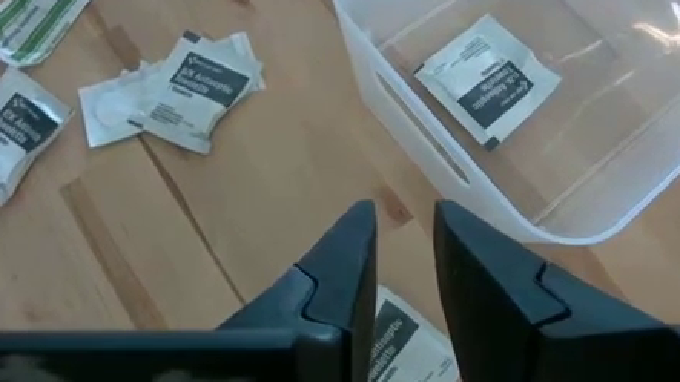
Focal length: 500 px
In the left-right direction, the white packet @ column 5, row 132 is displaced from the claw by 191 mm left.
The straight-line distance between the gripper tips and the pale packet @ column 209, row 75 is 183 mm.
The approach-axis offset between the TCP and the white packet @ column 5, row 132 is 136 mm.
